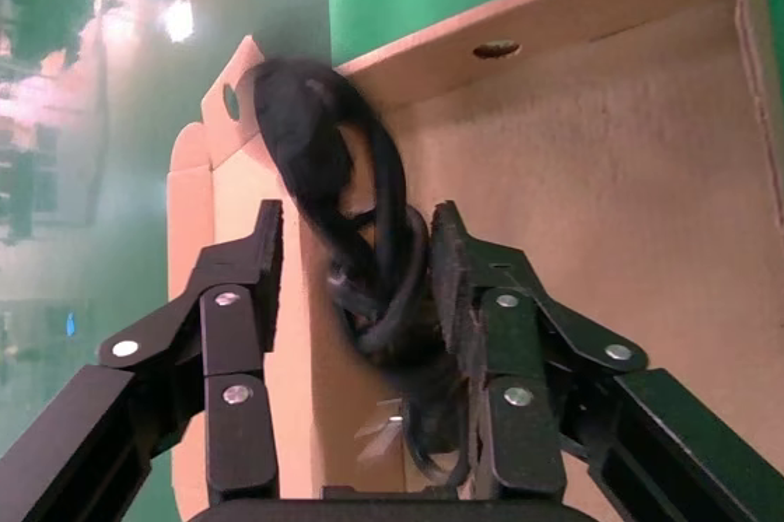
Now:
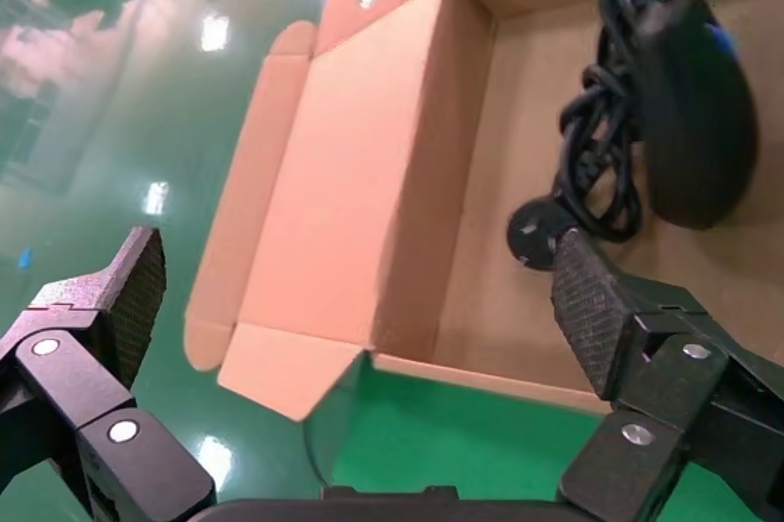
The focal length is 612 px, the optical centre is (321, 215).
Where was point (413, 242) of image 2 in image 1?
[359, 425]
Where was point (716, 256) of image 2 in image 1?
hidden
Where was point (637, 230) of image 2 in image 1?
hidden
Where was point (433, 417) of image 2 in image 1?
out of view
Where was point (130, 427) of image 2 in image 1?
on the gripper
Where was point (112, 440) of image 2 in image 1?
on the gripper
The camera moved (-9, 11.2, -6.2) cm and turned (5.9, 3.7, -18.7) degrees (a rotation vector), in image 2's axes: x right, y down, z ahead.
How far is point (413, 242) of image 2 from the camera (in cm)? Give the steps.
In image 1: (359, 425)
Lens distortion: small
Without the rotation = (359, 425) rotated by (-5.9, -3.7, 18.7) degrees = (238, 492)
Disparity in y = 492 - 242 = 250 px
Pixels from centre = 492 - 215 = 277 px
Depth = (focal length * move down - pixels from centre * move ahead) / disparity = (612 * 11.2 - 277 * (-6.2)) / 250 = (6854.4 - (-1717.4)) / 250 = 8571.8 / 250 = 34.3 cm
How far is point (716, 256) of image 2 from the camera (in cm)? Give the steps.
In image 1: hidden, so can't triangulate
Estimated depth: about 26.5 cm
